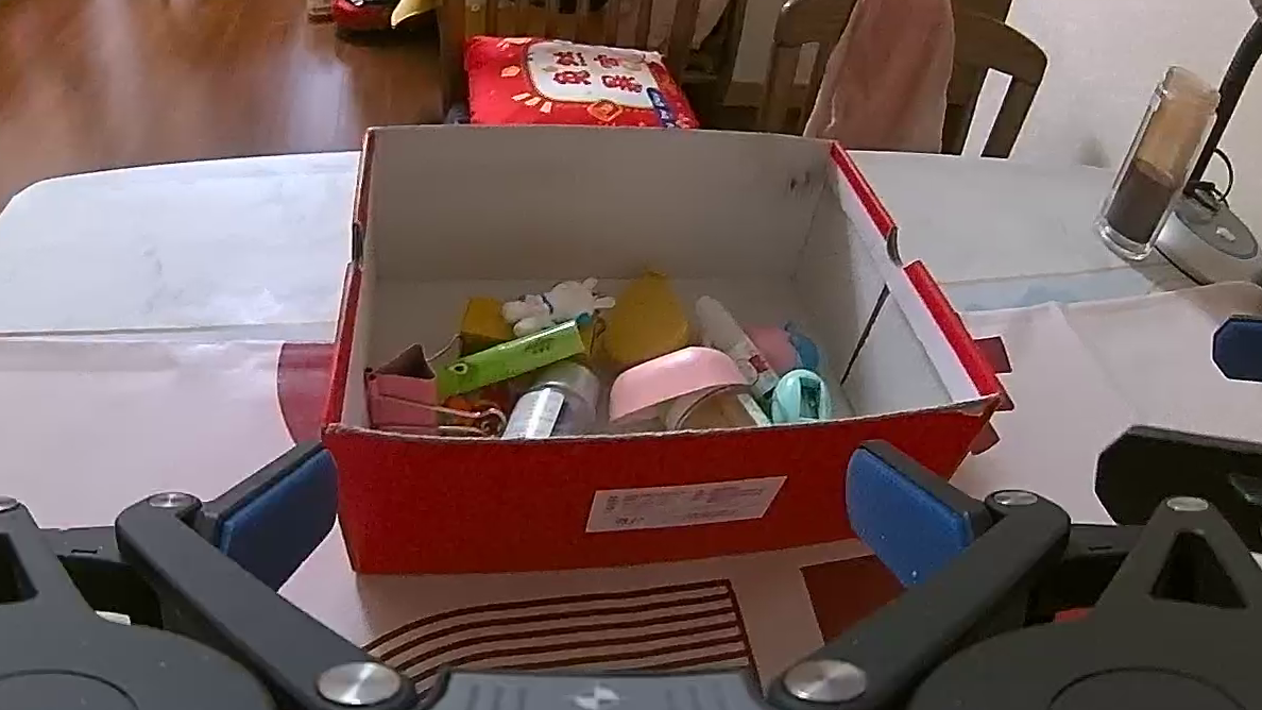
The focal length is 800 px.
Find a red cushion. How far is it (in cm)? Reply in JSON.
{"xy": [516, 80], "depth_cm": 113.1}
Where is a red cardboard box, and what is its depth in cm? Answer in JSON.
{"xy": [770, 224], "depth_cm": 49.0}
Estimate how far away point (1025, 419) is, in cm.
43.9
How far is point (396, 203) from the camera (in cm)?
43.9
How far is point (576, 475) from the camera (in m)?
0.28
